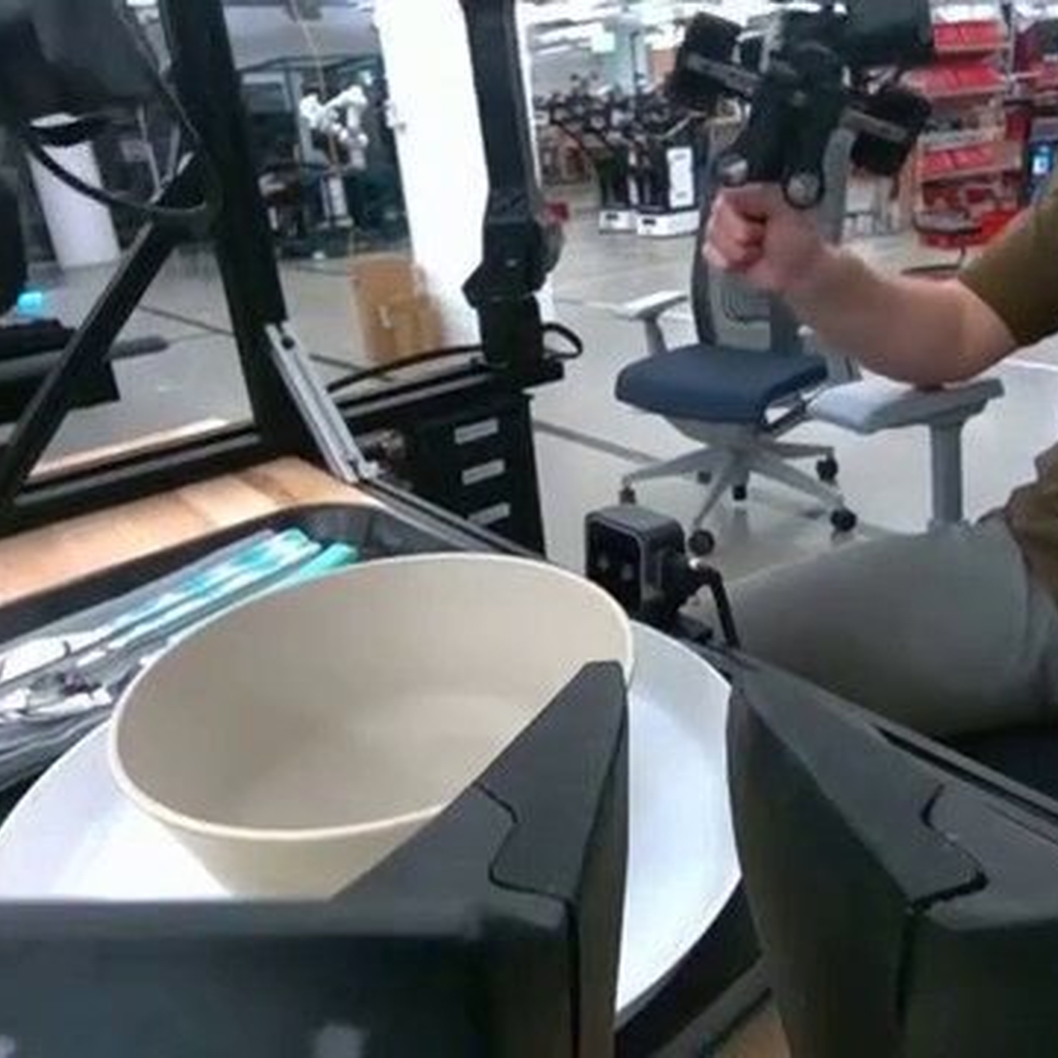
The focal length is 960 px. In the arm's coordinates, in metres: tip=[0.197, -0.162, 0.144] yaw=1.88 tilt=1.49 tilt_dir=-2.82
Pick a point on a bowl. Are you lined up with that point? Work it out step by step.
Bowl: at (348, 706)
Going straight down, the gripper lands: below the picture
Gap right in the picture ≈ -0.123 m
Gap up in the picture ≈ 0.236 m
Picture right, in the arm's axes = (cos(yaw), sin(yaw)) = (cos(1.88), sin(1.88)) = (-0.304, 0.953)
Picture up, in the arm's axes = (-sin(yaw), cos(yaw)) = (-0.953, -0.304)
Move = gap right · picture right + gap up · picture up = -0.123 · (-0.304, 0.953) + 0.236 · (-0.953, -0.304) = (-0.188, -0.189) m
New position = tip + move = (0.197, -0.162) + (-0.188, -0.189) = (0.009, -0.351) m
Length of the move = √((-0.188)² + (-0.189)²) = 0.267 m
Lined up (within 0.02 m)? 0.267 ≥ 0.02, so no
